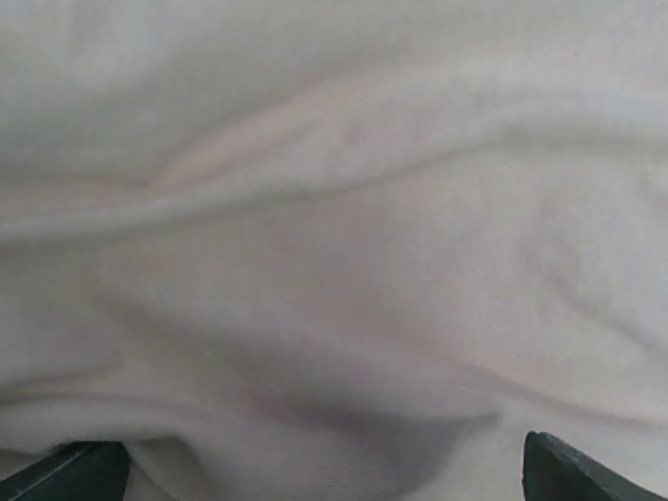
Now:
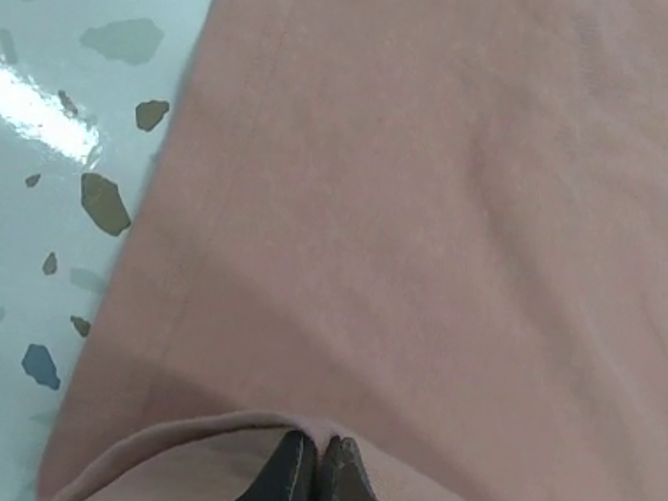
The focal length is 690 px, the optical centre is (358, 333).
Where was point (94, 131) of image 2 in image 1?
out of view
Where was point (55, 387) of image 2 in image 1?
out of view
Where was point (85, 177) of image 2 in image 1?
out of view
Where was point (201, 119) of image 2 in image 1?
out of view
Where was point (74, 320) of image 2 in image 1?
out of view
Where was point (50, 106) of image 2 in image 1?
out of view
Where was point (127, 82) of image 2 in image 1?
out of view
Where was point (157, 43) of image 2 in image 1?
out of view
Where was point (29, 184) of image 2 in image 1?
out of view
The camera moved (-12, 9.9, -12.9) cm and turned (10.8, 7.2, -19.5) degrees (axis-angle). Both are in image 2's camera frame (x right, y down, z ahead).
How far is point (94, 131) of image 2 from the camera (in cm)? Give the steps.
Same point in image 1: out of view, so can't triangulate
Depth by eye: about 21.7 cm
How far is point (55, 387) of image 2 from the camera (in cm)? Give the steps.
Same point in image 1: out of view, so can't triangulate
Depth by eye: about 22.0 cm
